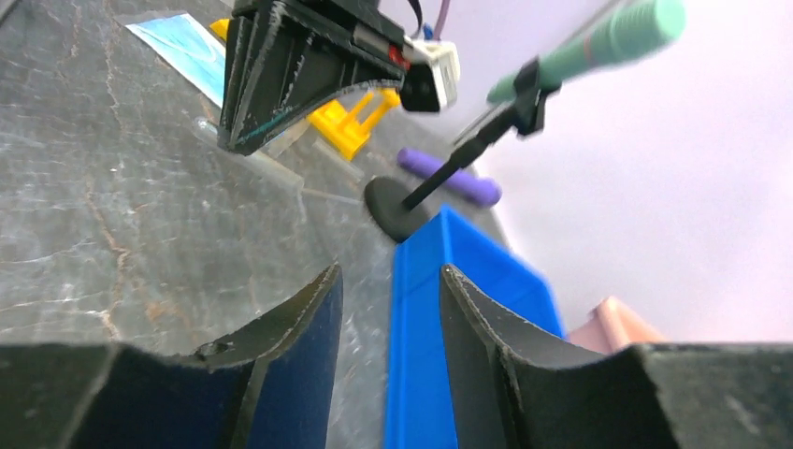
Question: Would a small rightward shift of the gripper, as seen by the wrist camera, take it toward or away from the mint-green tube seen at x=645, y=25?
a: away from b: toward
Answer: b

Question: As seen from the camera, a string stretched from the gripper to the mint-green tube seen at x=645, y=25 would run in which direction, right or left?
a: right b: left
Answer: a

